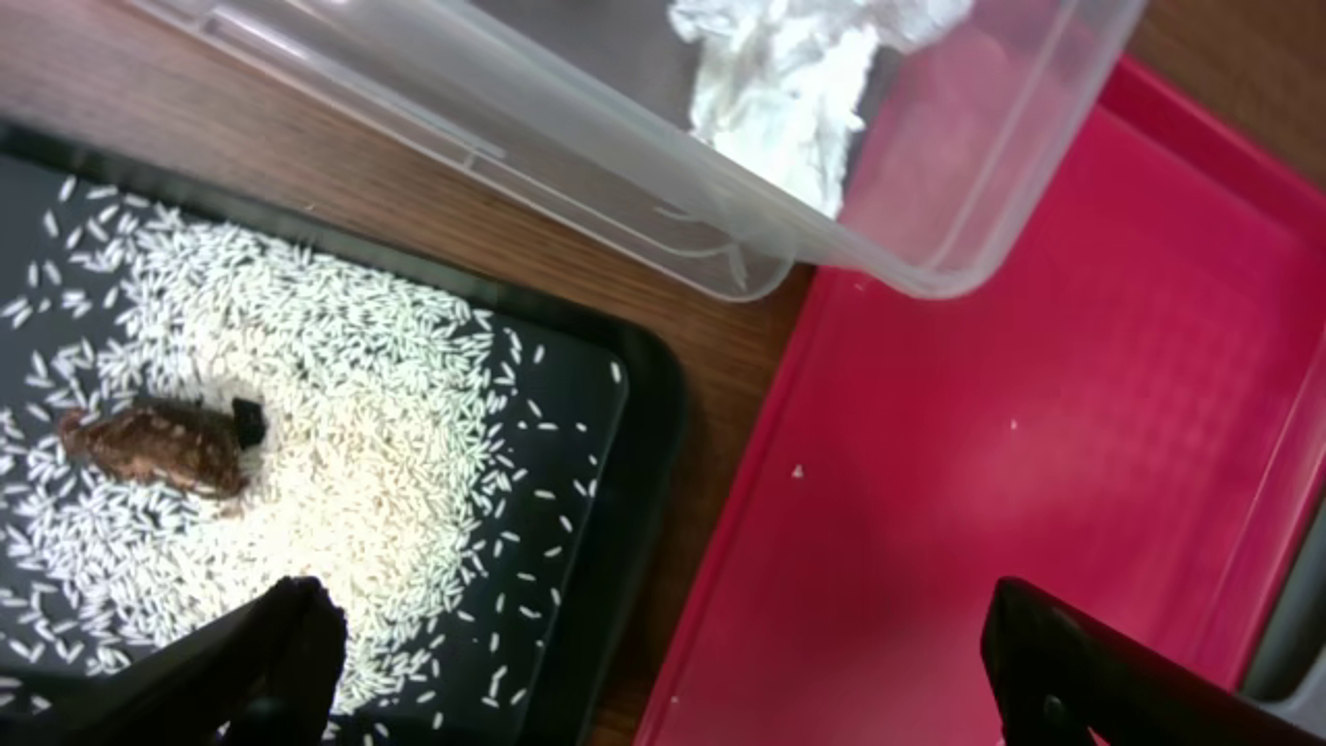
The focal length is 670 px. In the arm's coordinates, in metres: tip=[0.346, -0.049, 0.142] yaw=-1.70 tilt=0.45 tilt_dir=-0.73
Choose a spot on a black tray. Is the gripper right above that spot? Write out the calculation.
Black tray: pixel (637, 417)
Where the gripper would land: (548, 432)
Error right in the image ≈ 0.031 m
Error up in the image ≈ 0.006 m
Image right, in the arm's axes = (cos(yaw), sin(yaw)) = (cos(-1.70), sin(-1.70)) = (-0.129, -0.992)
Image up, in the arm's axes = (-sin(yaw), cos(yaw)) = (0.992, -0.129)
Move = error right × image right + error up × image up = 0.031 × (-0.129, -0.992) + 0.006 × (0.992, -0.129) = (0.002, -0.032) m
New position = tip + move = (0.346, -0.049) + (0.002, -0.032) = (0.348, -0.081) m
Distance to move = √(0.002² + (-0.032)²) = 0.032 m
Lined up (within 0.02 m)? 0.032 ≥ 0.02, so no
